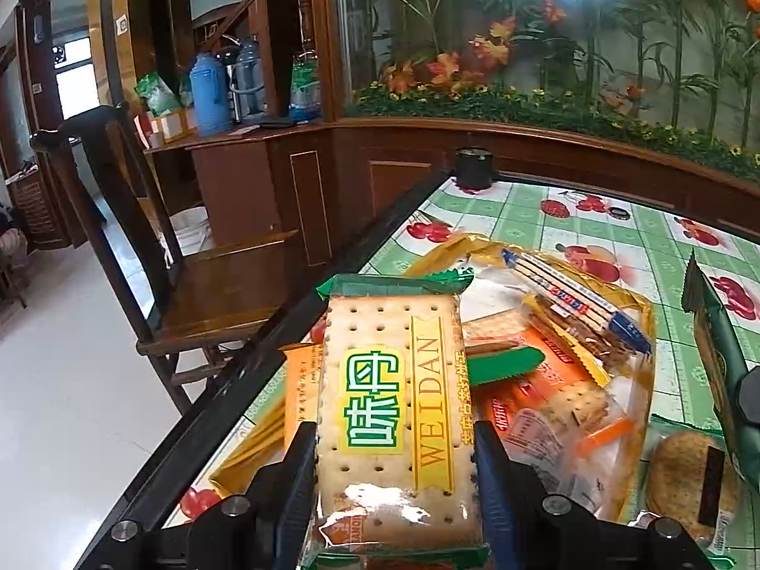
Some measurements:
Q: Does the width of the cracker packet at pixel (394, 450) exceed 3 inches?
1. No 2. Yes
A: 1. No
